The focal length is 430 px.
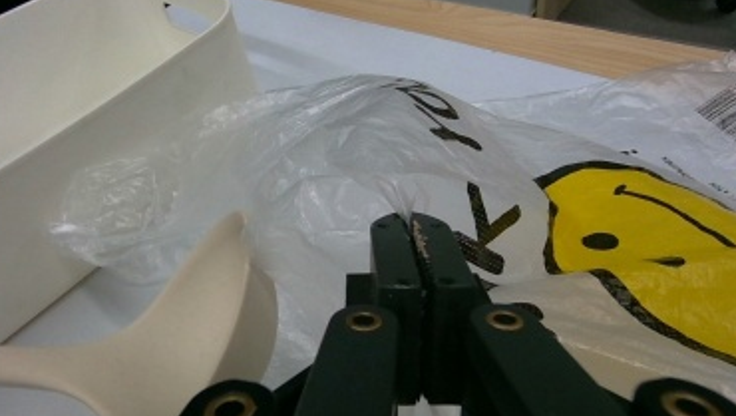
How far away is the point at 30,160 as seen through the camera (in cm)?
20.6

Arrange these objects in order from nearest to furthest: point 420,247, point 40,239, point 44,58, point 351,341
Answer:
point 351,341
point 420,247
point 40,239
point 44,58

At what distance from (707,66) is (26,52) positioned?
49.6cm

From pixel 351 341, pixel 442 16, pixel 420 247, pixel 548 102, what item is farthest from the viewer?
pixel 442 16

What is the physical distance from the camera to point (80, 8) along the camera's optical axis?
36.1 cm

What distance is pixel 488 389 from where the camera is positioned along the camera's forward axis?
0.201 ft

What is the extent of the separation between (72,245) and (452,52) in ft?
1.017

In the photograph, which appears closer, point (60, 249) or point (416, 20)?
point (60, 249)

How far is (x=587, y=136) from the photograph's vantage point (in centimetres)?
27.7

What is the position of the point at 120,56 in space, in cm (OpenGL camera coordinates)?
(-22.9, 14.0, -39.7)

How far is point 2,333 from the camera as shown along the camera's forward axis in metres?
0.239

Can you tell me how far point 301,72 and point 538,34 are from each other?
0.217 m

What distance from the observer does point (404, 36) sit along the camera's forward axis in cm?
39.7

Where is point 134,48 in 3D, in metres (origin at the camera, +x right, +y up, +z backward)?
(-0.217, 0.148, -0.399)

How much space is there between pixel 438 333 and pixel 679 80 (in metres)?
0.285

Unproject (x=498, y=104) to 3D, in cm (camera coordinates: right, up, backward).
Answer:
(9.2, 7.3, -30.7)

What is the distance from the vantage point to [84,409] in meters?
0.214

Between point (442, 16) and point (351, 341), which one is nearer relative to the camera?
point (351, 341)

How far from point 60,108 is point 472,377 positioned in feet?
1.436

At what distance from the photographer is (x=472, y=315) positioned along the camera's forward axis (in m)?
0.069

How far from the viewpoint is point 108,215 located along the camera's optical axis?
0.801 feet

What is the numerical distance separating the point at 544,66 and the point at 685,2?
146.7 centimetres

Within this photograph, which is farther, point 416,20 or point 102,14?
point 416,20
